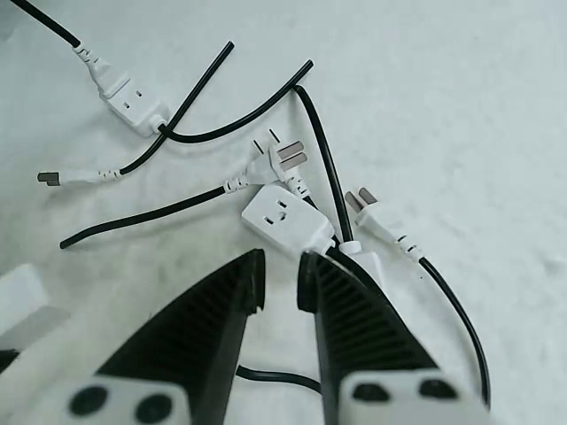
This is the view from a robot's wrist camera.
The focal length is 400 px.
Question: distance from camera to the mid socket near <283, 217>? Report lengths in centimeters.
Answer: 22.7

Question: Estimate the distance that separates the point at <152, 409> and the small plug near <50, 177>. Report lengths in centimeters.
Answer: 24.9

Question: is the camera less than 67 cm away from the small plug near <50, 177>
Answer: yes

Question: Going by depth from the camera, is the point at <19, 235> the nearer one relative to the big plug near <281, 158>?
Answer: no

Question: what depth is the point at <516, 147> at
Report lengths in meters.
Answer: 0.229

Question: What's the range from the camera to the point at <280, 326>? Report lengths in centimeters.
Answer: 22.6

